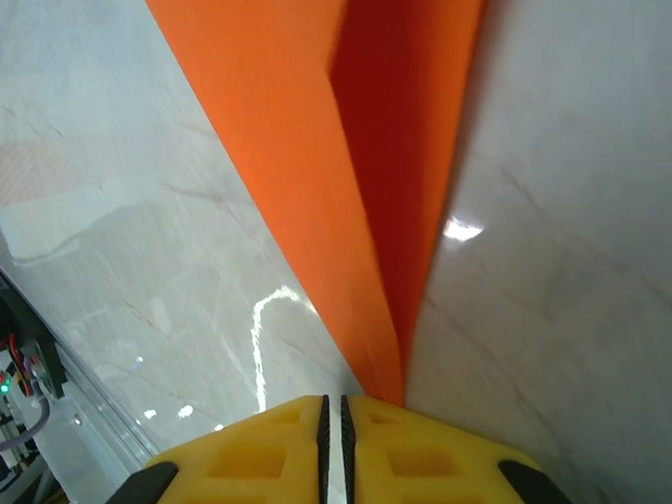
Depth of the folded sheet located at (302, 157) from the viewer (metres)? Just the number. 0.074
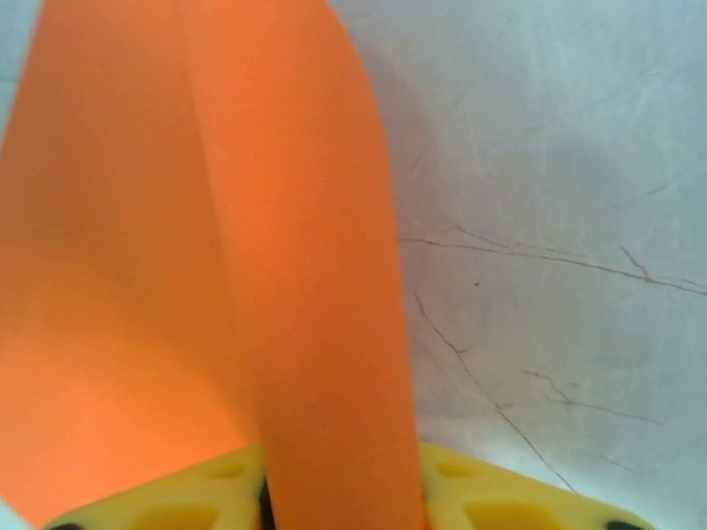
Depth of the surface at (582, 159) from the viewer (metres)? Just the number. 0.103
